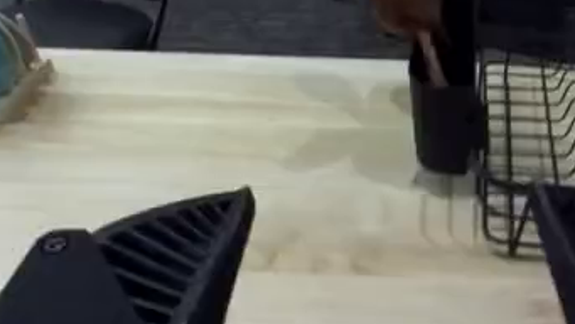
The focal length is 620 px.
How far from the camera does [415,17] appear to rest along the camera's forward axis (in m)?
0.445

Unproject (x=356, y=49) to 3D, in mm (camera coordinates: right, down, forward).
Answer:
(268, -435, 2363)

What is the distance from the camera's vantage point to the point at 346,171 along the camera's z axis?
58.5 centimetres

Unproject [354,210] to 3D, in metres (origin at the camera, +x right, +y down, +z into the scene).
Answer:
(0.060, 0.043, 0.548)

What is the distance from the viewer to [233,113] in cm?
66.2

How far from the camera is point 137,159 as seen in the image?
62.0 cm

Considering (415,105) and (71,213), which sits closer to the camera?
(415,105)

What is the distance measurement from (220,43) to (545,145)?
1.981 meters

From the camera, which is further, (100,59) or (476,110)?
(100,59)

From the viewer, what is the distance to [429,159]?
0.515 metres

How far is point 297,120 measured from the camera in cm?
64.5

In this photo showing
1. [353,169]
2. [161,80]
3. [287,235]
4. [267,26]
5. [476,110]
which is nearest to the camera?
[476,110]

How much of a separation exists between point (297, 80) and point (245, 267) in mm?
262

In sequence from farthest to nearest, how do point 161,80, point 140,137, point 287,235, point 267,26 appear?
point 267,26 → point 161,80 → point 140,137 → point 287,235

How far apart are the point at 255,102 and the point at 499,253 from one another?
309 millimetres

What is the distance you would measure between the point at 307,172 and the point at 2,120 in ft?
1.050

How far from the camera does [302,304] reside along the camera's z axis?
0.482m

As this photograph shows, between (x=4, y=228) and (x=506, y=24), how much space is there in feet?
7.435

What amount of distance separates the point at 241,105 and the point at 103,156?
0.145 m

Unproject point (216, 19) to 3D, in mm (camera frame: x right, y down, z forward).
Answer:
(-285, -588, 2590)

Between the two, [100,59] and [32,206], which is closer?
[32,206]

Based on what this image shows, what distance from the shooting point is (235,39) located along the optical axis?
8.089ft

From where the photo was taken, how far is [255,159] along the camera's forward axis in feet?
1.993
